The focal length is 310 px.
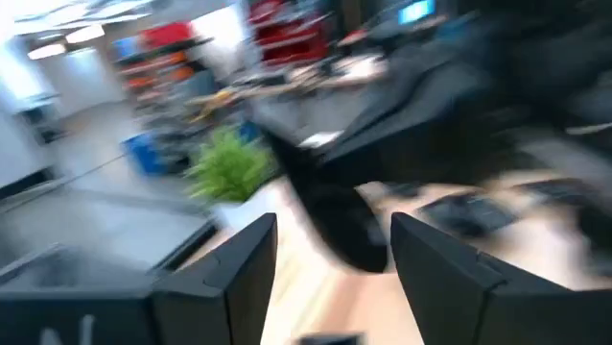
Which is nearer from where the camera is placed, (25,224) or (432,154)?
(432,154)

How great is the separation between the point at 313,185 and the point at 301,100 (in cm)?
203.8

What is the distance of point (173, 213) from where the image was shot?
2.568 m

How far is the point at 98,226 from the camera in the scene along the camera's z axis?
2.662 meters

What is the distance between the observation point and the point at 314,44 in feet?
14.633

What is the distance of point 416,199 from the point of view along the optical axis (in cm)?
46.0

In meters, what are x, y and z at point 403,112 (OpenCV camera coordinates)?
(0.045, -0.027, 0.142)

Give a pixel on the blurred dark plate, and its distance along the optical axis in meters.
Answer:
[346, 230], 0.151 meters

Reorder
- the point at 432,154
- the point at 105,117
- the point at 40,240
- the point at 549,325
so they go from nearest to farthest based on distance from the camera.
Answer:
the point at 549,325, the point at 432,154, the point at 40,240, the point at 105,117

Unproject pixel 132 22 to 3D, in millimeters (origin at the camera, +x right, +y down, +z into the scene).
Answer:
(-2294, -1983, 4108)

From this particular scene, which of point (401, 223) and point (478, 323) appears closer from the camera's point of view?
point (478, 323)

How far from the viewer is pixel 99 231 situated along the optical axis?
2.580 metres

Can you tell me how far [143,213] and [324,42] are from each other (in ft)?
10.746

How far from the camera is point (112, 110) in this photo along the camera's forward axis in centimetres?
447.6

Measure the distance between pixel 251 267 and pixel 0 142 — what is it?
4910mm

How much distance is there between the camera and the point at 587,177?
0.332ft

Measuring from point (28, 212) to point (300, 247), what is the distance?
4.192m

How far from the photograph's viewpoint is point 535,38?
4.90 inches
